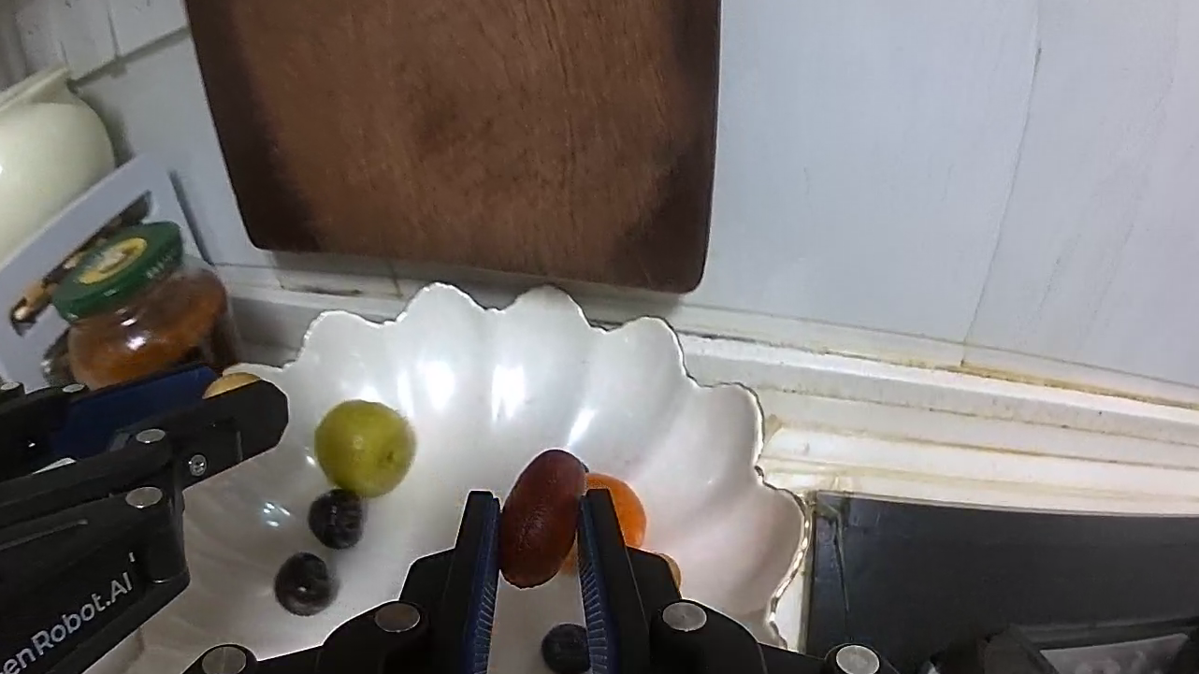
The green fruit near (x=366, y=444) narrower than 30 millimetres? (Y/N)
N
Centring the green fruit near (x=366, y=444) horizontally in the frame: does it need to travel right or left?
right
